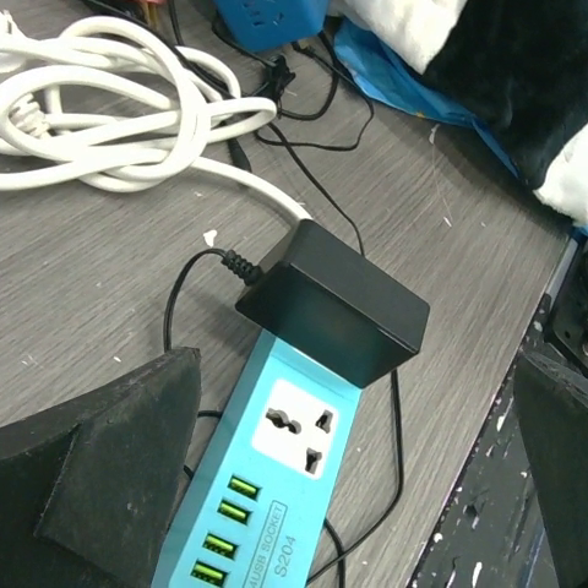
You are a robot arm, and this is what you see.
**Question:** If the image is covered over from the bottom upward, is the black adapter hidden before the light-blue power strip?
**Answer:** no

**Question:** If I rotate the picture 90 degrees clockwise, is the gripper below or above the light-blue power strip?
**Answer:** below

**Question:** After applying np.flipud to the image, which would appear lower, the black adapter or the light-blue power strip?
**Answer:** the black adapter

